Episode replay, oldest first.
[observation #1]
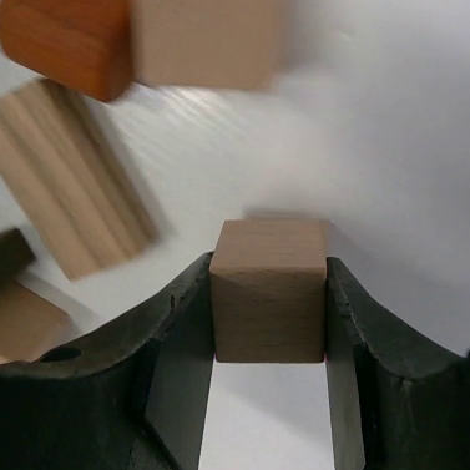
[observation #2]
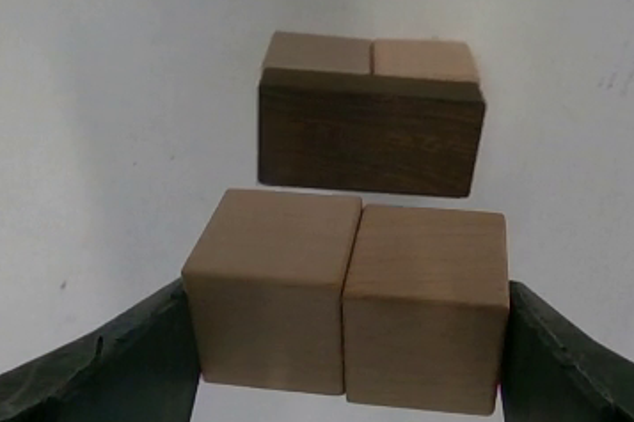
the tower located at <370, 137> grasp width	0.06m.
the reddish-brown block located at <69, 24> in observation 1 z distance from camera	0.11m.
